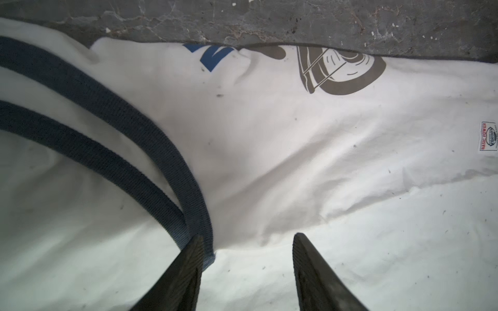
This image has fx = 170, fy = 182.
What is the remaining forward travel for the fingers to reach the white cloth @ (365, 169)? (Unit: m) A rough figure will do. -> 0.08
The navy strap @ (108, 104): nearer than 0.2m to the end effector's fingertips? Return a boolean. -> True
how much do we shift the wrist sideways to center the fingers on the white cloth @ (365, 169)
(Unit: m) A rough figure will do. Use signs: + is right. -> +0.11
